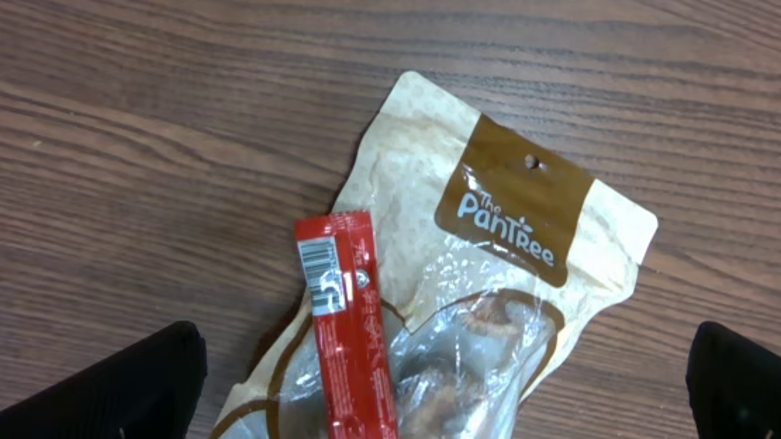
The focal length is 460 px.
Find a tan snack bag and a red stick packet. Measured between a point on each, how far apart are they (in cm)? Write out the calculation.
Tan snack bag: at (514, 241), depth ≈ 20.7 cm
Red stick packet: at (335, 237), depth ≈ 20.0 cm
Offset in the image plane ≈ 7.9 cm
Depth offset = 20.7 − 20.0 = 0.7 cm
Total distance = √(offset in the image plane² + depth offset²) = √(7.9² + 0.7²) = 7.9 cm
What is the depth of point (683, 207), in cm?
24.7
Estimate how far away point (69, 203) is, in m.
0.205
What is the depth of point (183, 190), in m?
0.211
